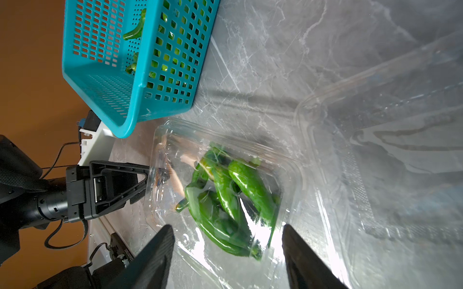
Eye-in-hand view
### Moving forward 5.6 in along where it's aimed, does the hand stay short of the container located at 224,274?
No.

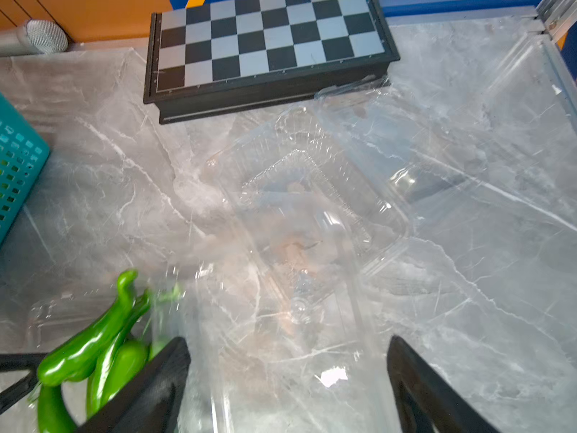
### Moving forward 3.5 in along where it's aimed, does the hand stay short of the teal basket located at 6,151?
Yes.

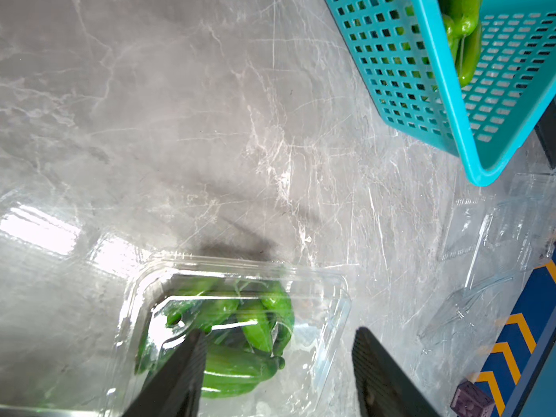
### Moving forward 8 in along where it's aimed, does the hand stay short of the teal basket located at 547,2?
Yes.

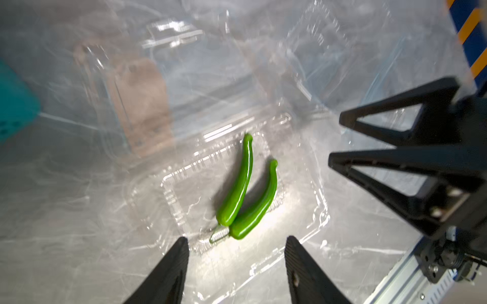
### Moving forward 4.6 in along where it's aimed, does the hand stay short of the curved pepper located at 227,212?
No.

